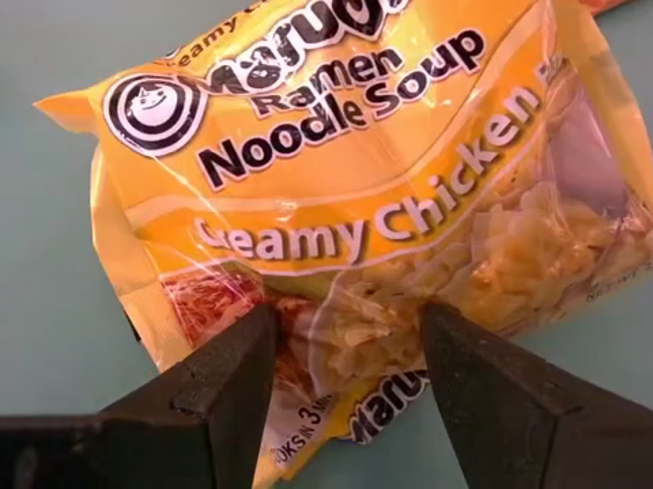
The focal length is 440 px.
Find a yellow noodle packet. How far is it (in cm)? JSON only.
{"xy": [374, 204], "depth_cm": 8.8}
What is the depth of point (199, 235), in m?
0.09
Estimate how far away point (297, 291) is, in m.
0.09
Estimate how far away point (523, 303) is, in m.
0.10
